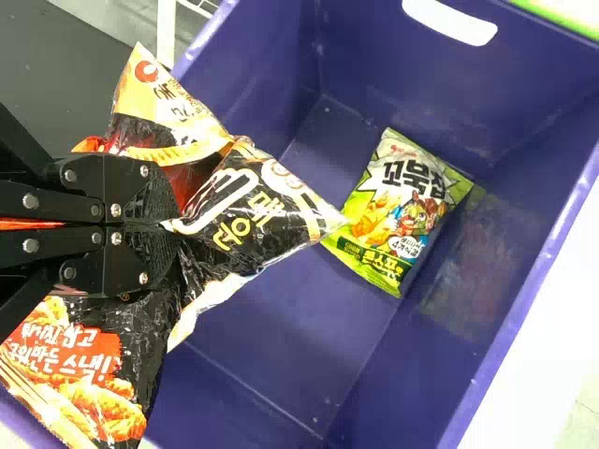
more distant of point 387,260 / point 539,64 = Point 387,260
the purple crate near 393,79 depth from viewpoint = 323 mm
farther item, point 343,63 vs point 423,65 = Point 343,63
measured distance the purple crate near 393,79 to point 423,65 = 35 mm
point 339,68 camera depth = 350 mm
